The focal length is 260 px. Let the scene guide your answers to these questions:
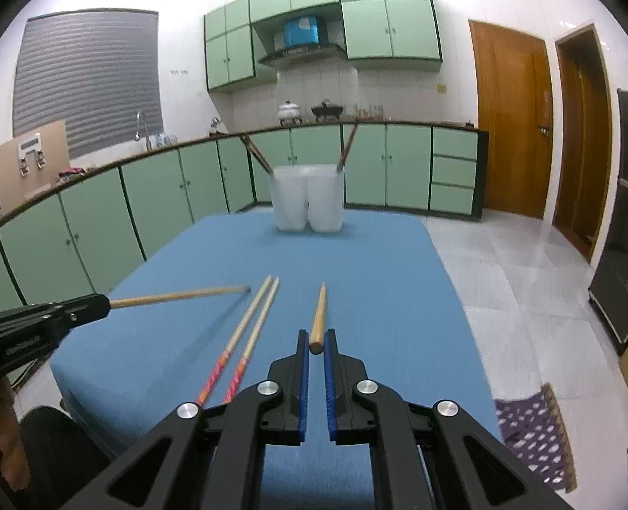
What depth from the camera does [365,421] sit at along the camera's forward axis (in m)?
0.06

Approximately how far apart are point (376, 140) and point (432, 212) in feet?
2.51

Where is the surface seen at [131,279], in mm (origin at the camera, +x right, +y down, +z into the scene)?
(-362, 43, 423)

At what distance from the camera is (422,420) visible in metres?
0.06

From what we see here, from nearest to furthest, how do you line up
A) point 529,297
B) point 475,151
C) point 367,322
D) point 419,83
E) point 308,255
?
point 367,322 < point 308,255 < point 529,297 < point 475,151 < point 419,83

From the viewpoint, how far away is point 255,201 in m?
2.63

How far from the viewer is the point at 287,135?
2187 mm

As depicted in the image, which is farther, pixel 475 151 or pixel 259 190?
pixel 259 190

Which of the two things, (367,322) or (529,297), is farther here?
(529,297)

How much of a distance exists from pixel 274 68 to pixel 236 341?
9.531 ft

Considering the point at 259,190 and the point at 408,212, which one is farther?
the point at 259,190

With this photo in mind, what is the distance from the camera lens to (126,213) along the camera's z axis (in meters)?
1.30

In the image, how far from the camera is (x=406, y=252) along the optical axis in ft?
1.43

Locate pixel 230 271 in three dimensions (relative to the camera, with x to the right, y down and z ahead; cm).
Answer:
(-13.9, 2.7, 41.8)

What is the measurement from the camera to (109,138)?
4.759 feet

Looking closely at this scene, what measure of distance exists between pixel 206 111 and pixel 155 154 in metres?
1.34

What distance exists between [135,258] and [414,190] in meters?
2.16

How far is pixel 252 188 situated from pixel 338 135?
41.12 inches

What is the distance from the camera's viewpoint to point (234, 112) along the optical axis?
110.17 inches

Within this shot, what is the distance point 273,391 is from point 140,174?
70.10 inches

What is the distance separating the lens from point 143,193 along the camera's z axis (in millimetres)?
1398

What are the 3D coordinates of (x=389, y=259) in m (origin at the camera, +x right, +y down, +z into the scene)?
(0.124, 0.006, 0.416)

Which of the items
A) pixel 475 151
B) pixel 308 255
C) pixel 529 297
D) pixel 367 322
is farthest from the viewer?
pixel 475 151
